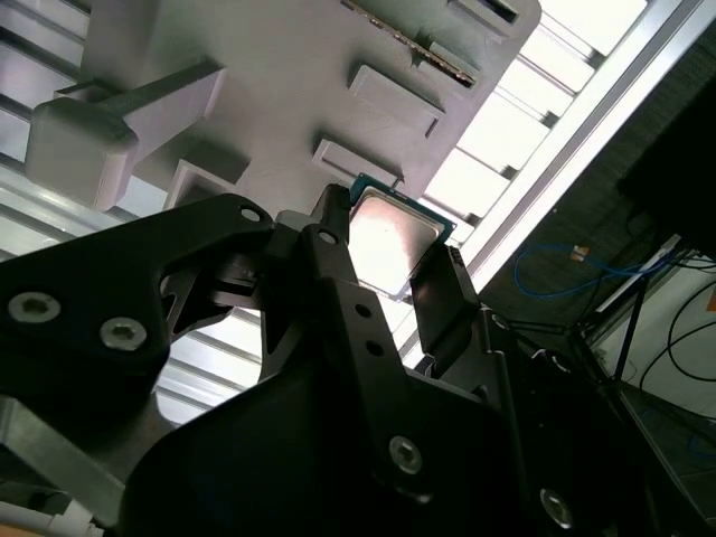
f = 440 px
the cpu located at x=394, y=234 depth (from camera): 15 cm
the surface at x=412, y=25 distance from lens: 24 cm
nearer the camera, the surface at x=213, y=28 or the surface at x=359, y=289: the surface at x=359, y=289
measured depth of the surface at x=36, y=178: 15 cm
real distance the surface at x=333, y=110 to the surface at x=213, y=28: 8 cm
